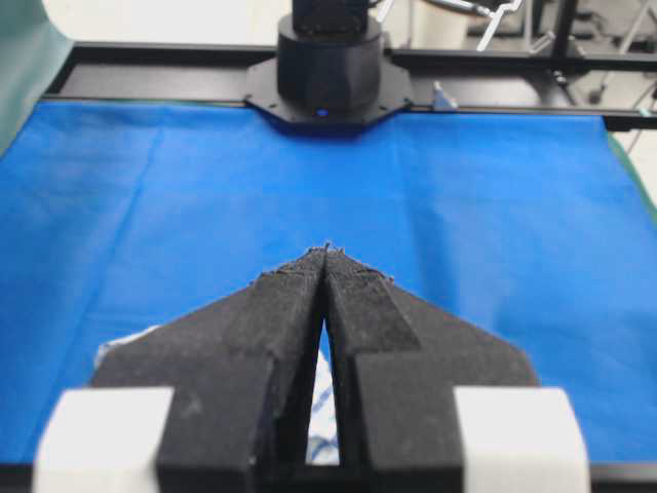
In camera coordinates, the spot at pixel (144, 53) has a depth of 92 centimeters.
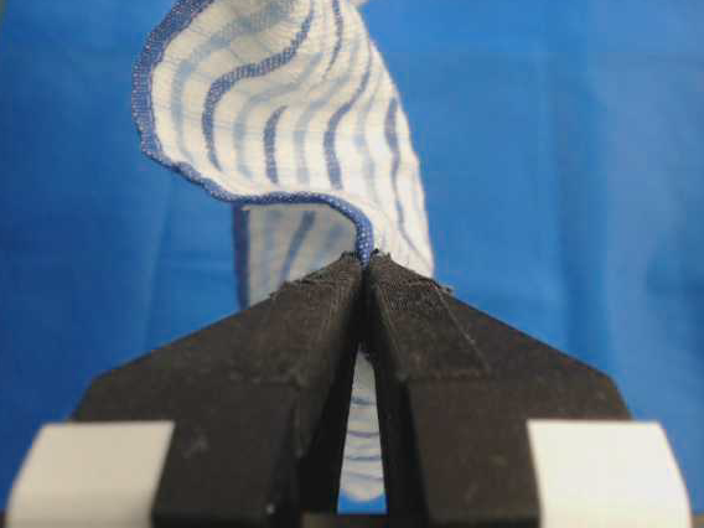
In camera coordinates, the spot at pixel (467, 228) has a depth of 52 centimeters.
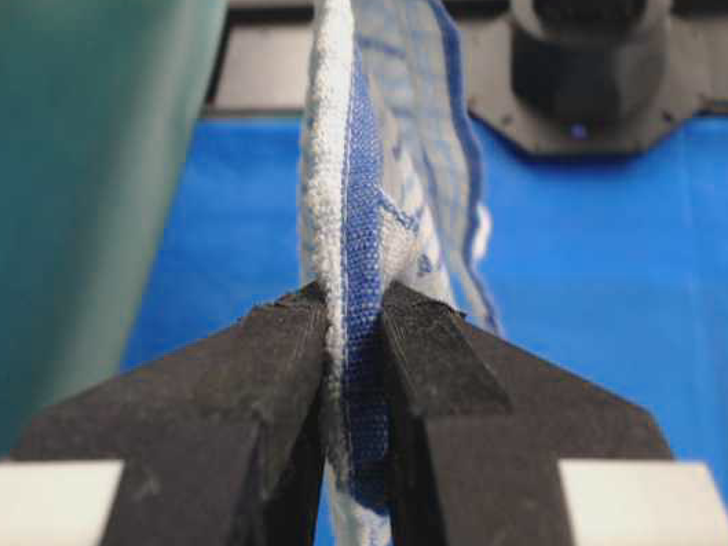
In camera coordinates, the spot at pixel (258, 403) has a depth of 10 centimeters.
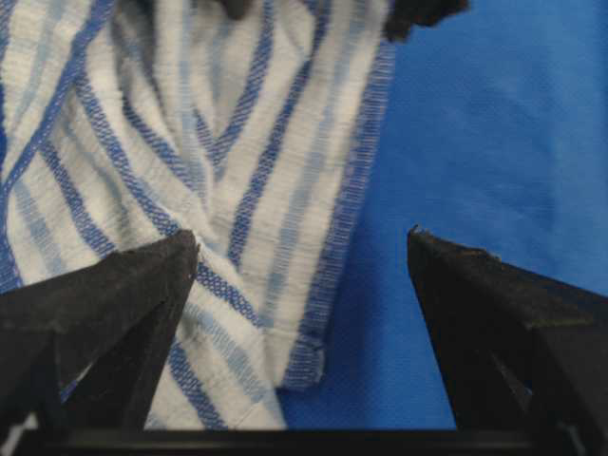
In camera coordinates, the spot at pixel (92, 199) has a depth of 16 centimeters.
